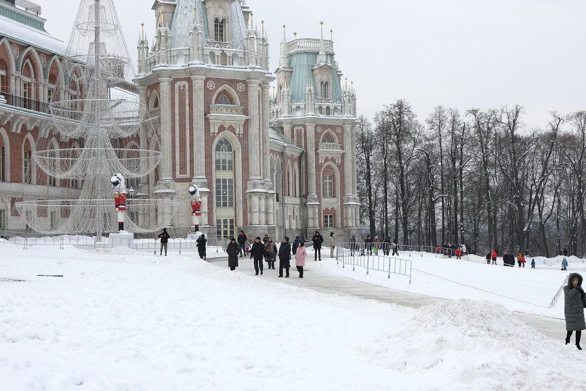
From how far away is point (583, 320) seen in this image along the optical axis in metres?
13.0

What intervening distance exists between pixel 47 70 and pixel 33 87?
1.81m

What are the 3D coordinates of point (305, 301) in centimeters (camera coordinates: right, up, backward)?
(31, -252, -1769)

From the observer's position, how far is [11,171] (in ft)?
146

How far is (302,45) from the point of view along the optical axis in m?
67.0

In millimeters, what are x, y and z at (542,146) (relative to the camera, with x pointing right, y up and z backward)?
(21087, 4167, -61922)

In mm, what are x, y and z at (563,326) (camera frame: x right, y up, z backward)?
(5935, -2871, -16200)

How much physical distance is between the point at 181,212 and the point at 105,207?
9241mm

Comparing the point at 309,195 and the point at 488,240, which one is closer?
the point at 309,195

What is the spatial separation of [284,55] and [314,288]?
4823 cm

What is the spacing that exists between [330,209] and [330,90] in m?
10.7

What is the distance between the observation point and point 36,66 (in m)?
48.6

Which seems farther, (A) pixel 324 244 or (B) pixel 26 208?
(A) pixel 324 244

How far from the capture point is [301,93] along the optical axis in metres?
66.3

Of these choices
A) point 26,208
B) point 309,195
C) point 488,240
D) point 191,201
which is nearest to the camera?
point 26,208

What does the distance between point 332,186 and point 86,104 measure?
30.6 m

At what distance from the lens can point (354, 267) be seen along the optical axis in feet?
98.8

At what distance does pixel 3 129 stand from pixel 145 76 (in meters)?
10.1

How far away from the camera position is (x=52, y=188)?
46.8 m

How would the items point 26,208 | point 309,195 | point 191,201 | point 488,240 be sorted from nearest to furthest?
point 26,208 < point 191,201 < point 309,195 < point 488,240

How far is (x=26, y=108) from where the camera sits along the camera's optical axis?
4622cm

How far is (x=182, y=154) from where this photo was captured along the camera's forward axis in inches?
1898
